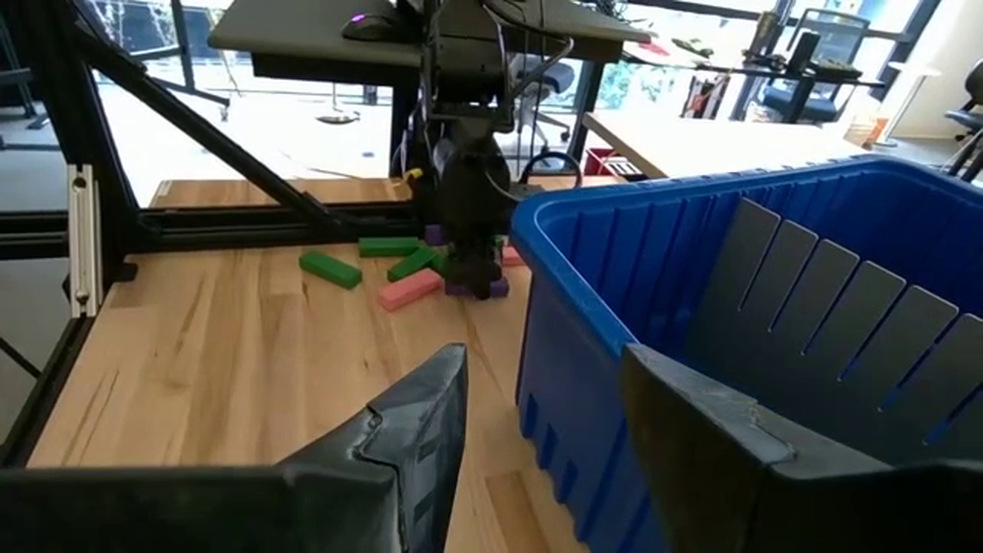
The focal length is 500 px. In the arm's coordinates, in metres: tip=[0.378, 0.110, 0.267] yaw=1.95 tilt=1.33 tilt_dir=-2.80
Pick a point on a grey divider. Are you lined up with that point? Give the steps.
Grey divider: at (827, 340)
Going straight down, the gripper lands: below the image
Gap right in the image ~ 0.248 m
Gap up in the image ~ 0.192 m
Image right, in the arm's axes = (cos(yaw), sin(yaw)) = (cos(1.95), sin(1.95)) = (-0.370, 0.929)
Image up, in the arm's axes = (-sin(yaw), cos(yaw)) = (-0.929, -0.370)
Move = gap right * image right + gap up * image up = 0.248 * (-0.370, 0.929) + 0.192 * (-0.929, -0.370) = (-0.270, 0.159) m
Target = tip + move = (0.378, 0.110) + (-0.270, 0.159) = (0.108, 0.269) m
Length of the move = sqrt((-0.270)**2 + 0.159**2) = 0.313 m
Lined up (within 0.02 m)? 0.313 >= 0.02, so no
